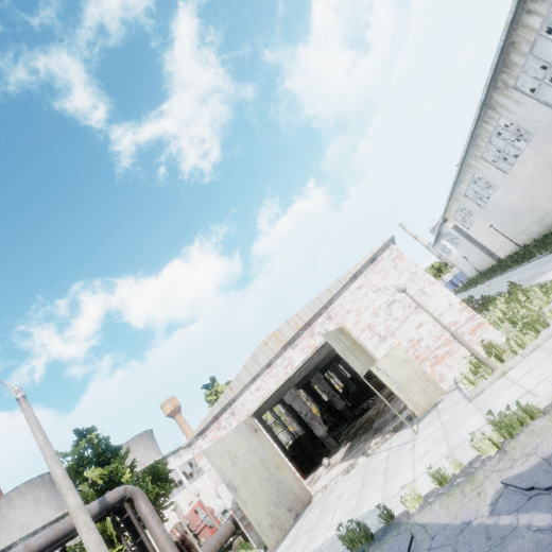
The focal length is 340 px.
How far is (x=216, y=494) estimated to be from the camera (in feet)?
137

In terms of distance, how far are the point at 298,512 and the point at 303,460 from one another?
282 inches

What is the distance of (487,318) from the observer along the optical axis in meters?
15.5

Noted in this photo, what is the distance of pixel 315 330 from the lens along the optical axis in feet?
45.1

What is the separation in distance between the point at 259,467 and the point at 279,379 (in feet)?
11.1

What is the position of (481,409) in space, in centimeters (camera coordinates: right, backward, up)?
(475, -813, -312)

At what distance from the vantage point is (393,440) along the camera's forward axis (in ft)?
38.3

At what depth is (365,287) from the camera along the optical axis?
523 inches

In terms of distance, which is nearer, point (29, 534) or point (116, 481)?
point (116, 481)

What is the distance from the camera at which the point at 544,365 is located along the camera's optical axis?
7584 millimetres

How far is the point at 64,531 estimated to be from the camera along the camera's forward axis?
10.7m

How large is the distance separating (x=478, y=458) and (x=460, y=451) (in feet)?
2.71

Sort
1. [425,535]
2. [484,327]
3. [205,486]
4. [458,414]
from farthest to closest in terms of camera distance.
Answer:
[205,486] → [484,327] → [458,414] → [425,535]

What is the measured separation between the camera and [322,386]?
24.7 metres

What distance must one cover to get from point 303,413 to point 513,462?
1463cm

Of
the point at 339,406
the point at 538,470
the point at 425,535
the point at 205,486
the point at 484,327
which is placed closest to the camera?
the point at 538,470

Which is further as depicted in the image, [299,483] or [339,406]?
[339,406]

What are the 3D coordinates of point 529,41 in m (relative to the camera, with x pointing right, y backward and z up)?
(10.25, -14.99, 9.50)

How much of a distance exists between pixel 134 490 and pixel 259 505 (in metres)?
5.78

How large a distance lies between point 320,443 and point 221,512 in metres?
23.4

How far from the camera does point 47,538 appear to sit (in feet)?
33.3

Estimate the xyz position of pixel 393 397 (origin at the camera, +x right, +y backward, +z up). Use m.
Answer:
(6.22, -18.43, -6.55)

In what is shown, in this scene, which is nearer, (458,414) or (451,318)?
(458,414)
